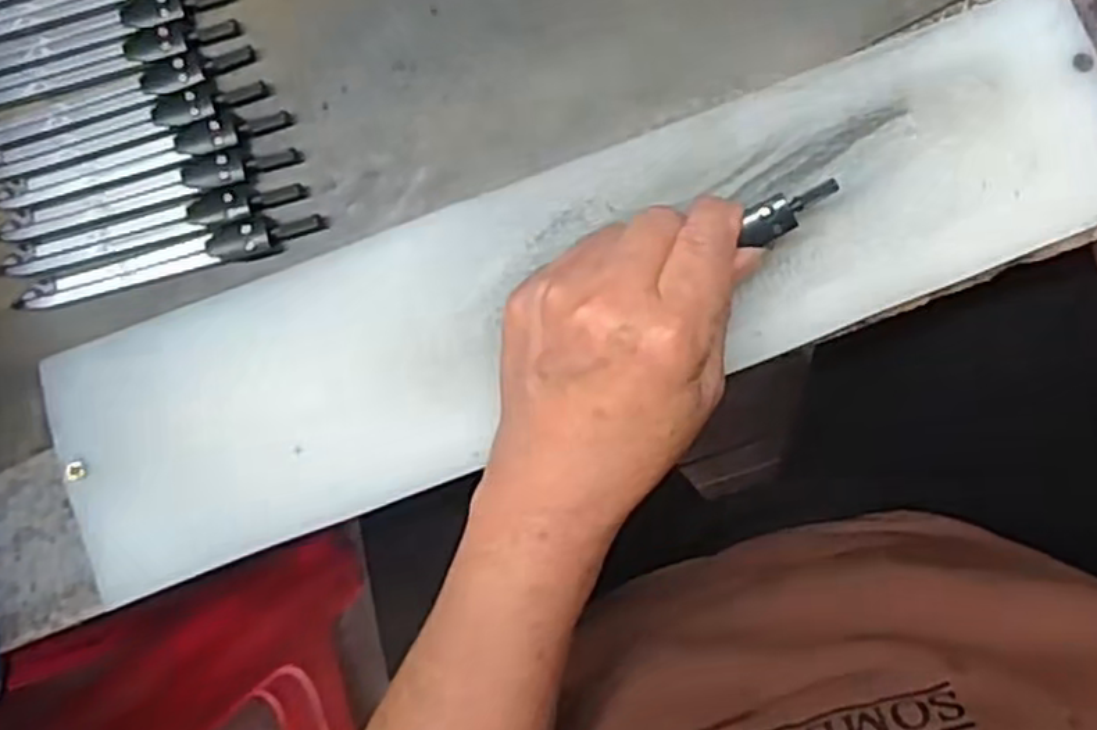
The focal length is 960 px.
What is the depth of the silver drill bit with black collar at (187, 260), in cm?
36.2
